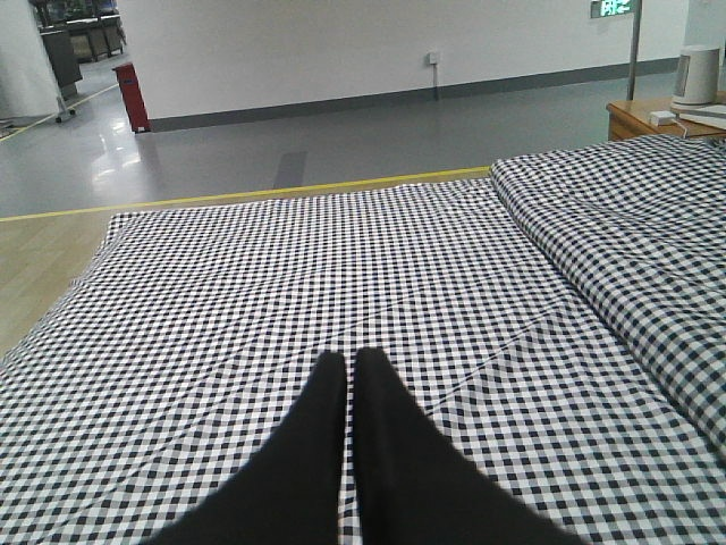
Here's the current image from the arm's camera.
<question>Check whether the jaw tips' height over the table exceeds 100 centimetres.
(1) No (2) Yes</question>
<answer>1</answer>
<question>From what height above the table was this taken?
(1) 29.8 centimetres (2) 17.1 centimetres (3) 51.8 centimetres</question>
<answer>3</answer>
